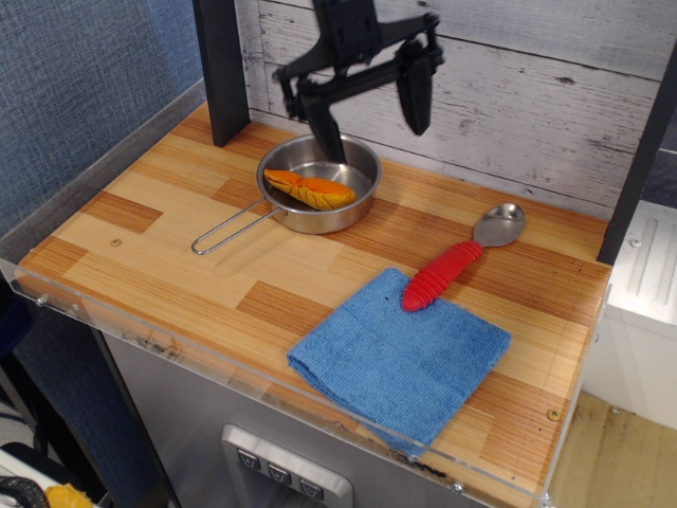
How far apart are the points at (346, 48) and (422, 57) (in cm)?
4.7
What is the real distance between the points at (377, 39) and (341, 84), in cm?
3.5
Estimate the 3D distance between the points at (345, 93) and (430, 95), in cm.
5.2
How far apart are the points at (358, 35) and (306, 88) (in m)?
0.04
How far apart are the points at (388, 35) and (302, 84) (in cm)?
5.8
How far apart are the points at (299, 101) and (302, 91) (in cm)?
0.6
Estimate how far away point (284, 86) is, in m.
0.38
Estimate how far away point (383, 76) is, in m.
0.39
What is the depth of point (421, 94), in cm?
39.2
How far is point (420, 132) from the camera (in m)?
0.41
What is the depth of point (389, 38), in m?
0.38
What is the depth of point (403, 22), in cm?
38.6
